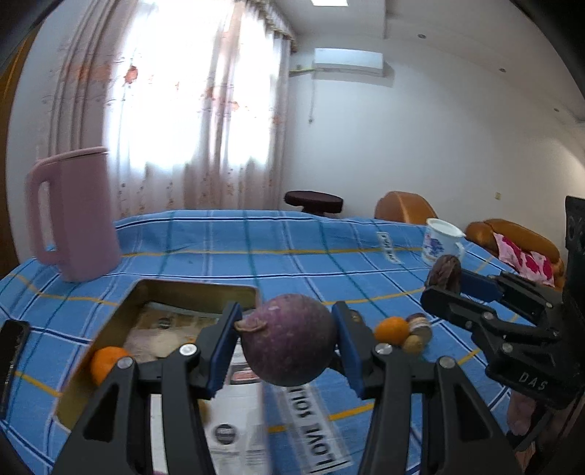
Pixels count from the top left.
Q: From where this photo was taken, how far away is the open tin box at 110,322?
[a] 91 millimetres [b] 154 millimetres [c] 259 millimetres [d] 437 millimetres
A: [b]
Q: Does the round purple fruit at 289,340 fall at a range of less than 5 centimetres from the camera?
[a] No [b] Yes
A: [a]
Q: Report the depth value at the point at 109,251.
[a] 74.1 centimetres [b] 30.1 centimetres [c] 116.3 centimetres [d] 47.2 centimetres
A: [b]
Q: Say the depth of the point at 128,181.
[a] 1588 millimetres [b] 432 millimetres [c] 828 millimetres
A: [c]
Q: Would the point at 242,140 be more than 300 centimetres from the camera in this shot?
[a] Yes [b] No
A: [b]
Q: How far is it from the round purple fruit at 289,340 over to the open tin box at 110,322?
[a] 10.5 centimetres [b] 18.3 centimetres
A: [b]
